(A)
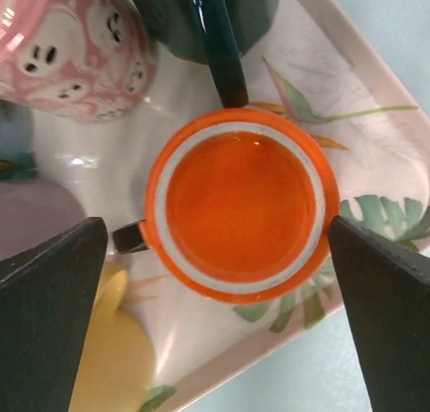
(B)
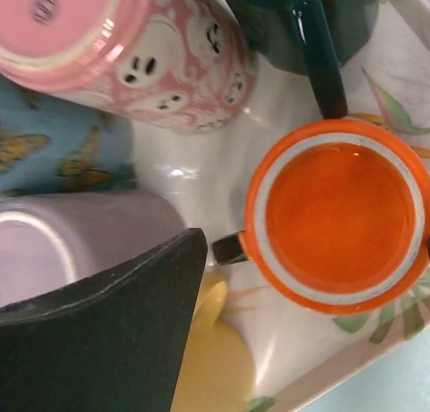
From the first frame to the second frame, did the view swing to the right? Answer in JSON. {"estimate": "no"}
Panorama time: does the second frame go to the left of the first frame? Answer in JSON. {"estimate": "yes"}
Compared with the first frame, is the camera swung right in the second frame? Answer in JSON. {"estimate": "no"}
